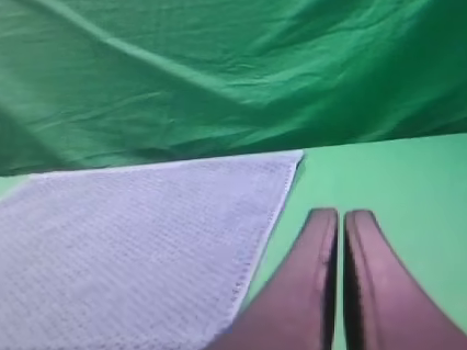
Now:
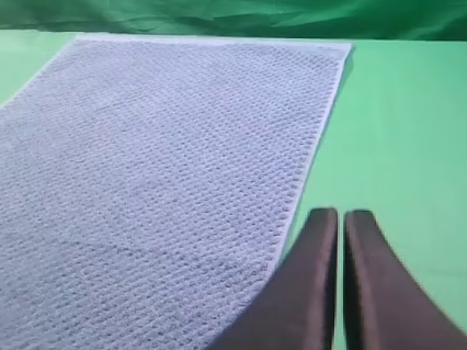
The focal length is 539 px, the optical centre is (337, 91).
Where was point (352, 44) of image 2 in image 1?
[304, 151]
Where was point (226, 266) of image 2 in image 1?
[169, 349]
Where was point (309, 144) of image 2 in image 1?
[261, 232]
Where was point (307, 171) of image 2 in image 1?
[259, 256]
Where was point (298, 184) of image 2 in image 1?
[250, 268]
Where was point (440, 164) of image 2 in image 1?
[392, 233]
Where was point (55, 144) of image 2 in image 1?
out of view
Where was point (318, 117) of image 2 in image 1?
[271, 211]
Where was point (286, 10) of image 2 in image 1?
[240, 129]
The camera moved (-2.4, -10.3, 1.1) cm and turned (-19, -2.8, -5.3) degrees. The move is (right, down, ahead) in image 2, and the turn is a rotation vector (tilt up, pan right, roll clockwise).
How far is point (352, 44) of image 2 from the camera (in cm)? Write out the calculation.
Same point in image 1: (304, 151)
Lens distortion: small
Corrected for the turn = (304, 151) rotated by (19, 2.8, 5.3) degrees = (333, -32)
Parallax in y = -32 - 44 = -76 px
Pixels from centre = -32 - 91 = -123 px
Depth = (focal length × move down - pixels from centre × move ahead) / parallax = (539 × (-10.3) - (-123) × 1.1) / (-76) = (-5551.7 - (-135.3)) / (-76) = -5416.4 / (-76) = 71.3 cm
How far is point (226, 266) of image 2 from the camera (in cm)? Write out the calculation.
Same point in image 1: (169, 349)
Lens distortion: small
Corrected for the turn = (169, 349) rotated by (19, 2.8, 5.3) degrees = (198, 138)
Parallax in y = 138 - 266 = -128 px
Pixels from centre = 138 - 91 = 47 px
Depth = (focal length × move down - pixels from centre × move ahead) / parallax = (539 × (-10.3) - 47 × 1.1) / (-128) = (-5551.7 - 51.7) / (-128) = -5603.4 / (-128) = 43.8 cm
